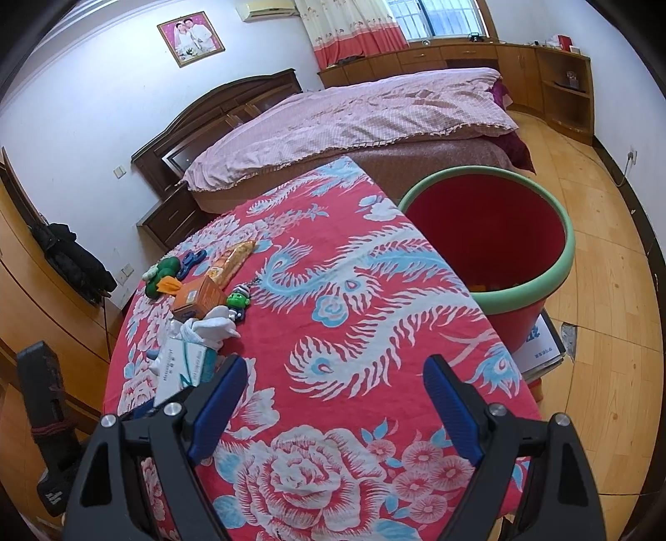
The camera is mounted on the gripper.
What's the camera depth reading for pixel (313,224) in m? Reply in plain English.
About 0.330 m from the camera.

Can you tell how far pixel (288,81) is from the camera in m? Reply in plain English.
Looks like 2.191 m.

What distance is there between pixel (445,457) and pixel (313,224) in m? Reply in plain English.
Best guess: 0.297 m.

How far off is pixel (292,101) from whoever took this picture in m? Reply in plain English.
Roughly 1.925 m from the viewpoint.

